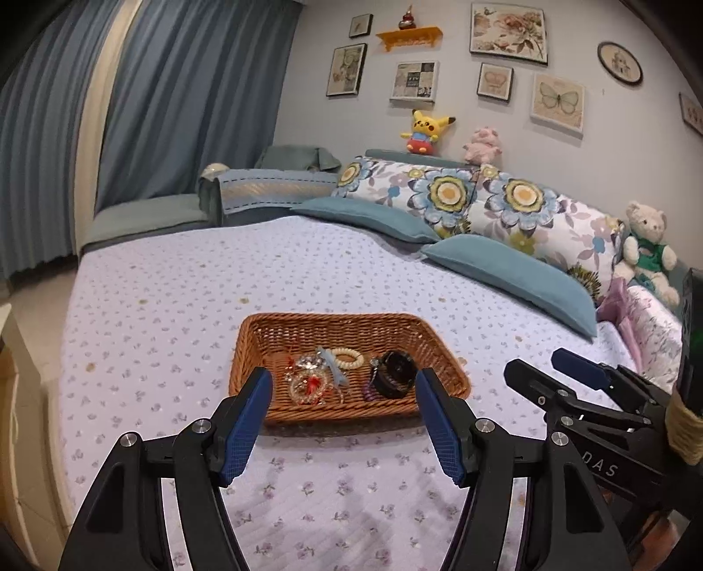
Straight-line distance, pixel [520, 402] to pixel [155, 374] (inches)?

Around 22.0in.

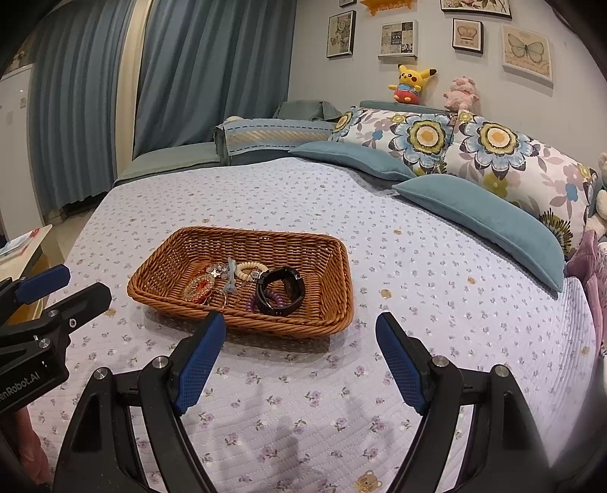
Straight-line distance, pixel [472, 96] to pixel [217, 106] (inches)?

Around 84.1in.

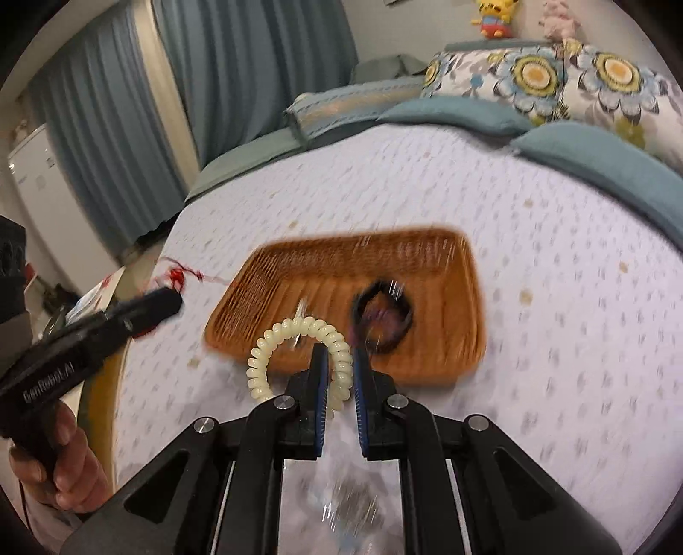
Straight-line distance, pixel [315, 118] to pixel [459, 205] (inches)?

Around 33.1in.

